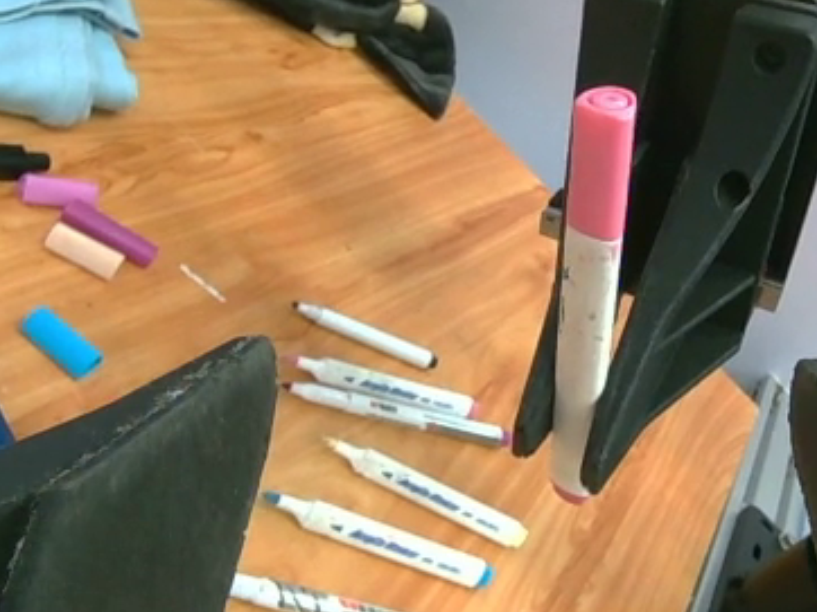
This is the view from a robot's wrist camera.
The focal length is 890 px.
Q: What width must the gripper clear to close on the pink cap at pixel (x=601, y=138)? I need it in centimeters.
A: 1.2 centimeters
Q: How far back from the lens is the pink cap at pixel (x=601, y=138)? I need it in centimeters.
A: 17.2 centimeters
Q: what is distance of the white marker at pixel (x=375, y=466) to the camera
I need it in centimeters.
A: 39.9 centimeters
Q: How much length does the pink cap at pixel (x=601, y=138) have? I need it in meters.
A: 0.032 meters
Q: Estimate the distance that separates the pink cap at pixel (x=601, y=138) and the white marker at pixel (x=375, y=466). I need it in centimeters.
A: 26.9 centimeters
